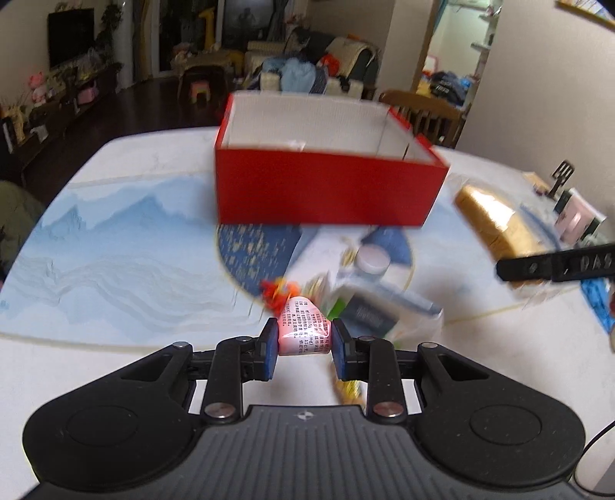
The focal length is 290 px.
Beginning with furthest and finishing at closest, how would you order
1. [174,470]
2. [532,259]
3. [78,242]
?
[78,242] > [532,259] > [174,470]

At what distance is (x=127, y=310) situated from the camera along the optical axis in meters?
0.242

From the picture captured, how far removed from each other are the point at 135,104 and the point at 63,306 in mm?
3502

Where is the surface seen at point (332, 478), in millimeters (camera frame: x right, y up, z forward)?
(5, -40, 40)

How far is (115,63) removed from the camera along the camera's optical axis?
2.730 m

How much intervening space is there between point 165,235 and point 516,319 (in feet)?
1.504

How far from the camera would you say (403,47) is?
62.02 inches

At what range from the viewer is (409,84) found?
1.817 meters

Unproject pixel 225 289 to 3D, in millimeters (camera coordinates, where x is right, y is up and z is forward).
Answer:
(-79, -32, 279)

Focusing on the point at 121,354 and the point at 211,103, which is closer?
the point at 121,354

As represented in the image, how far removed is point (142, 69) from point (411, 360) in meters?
4.969

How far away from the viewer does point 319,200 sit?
0.329 m

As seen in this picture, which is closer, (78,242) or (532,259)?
(532,259)

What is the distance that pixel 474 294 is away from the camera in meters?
0.317

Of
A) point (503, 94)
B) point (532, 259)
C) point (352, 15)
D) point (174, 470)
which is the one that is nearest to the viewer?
point (174, 470)

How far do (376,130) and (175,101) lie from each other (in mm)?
3115

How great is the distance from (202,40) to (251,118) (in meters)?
4.462

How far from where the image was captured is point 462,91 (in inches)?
106.27

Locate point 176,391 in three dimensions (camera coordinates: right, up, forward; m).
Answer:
(-0.037, -0.039, 0.071)

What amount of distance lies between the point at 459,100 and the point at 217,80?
285.9cm

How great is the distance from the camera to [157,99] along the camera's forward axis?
2.749 metres

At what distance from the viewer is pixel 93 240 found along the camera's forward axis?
29.5cm

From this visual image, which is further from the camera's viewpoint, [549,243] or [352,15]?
[352,15]
